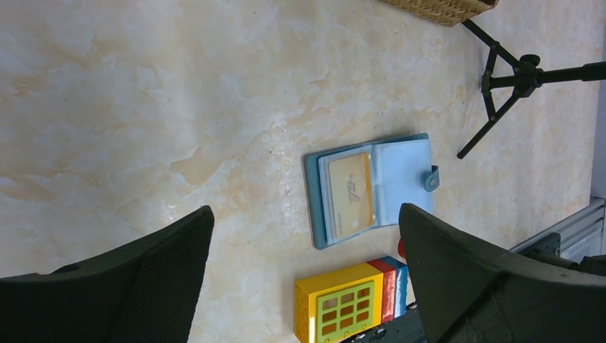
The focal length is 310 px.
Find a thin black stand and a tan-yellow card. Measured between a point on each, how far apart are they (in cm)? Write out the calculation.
Thin black stand: at (529, 78), depth ≈ 36.8 cm
Tan-yellow card: at (350, 168), depth ≈ 33.0 cm
Offset in the image plane ≈ 24.7 cm
Depth offset = 36.8 - 33.0 = 3.8 cm
Distance = sqrt(offset in the image plane^2 + depth offset^2) = sqrt(24.7^2 + 3.8^2) = 25.0 cm
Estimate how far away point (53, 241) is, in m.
0.224
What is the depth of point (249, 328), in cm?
31.1
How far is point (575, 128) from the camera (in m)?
0.589
